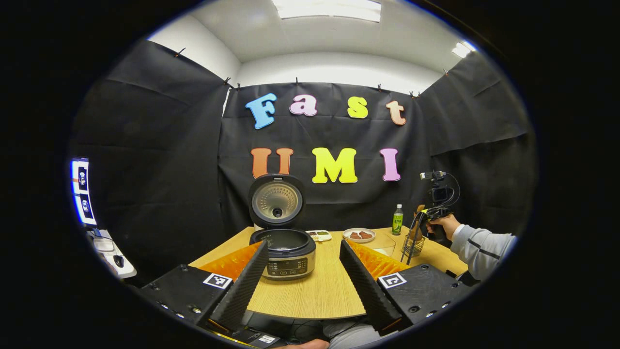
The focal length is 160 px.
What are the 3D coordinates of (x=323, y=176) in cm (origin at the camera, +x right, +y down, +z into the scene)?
(10.5, -0.5, 110.1)

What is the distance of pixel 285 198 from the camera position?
60.1 centimetres

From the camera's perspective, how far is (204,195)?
0.894 meters

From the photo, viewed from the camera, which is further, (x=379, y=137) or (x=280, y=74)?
(x=280, y=74)

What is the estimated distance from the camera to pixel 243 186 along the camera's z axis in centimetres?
104.3

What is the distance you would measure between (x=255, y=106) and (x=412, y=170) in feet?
4.617

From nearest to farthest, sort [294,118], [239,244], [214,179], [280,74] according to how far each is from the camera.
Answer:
[239,244] → [214,179] → [294,118] → [280,74]

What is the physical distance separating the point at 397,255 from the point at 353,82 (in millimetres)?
1578

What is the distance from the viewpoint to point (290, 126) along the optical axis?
111.5 cm

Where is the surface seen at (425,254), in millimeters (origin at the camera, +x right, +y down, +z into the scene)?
(533, 399, 464)

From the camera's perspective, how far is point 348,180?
1.103 m

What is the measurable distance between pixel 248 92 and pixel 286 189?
3.738 ft

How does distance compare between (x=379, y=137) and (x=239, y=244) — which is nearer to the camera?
(x=239, y=244)

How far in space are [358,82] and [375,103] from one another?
337mm

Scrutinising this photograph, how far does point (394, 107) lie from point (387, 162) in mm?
599

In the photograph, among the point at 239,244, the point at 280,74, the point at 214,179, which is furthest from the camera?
the point at 280,74

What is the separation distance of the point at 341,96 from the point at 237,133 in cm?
92.6

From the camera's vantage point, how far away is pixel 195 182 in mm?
832

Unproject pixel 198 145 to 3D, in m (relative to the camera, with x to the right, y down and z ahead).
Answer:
(-0.759, -0.247, 0.846)

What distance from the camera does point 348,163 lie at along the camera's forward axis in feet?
3.644

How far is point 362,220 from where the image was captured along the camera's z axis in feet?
3.519

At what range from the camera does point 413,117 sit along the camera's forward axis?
105.3 cm
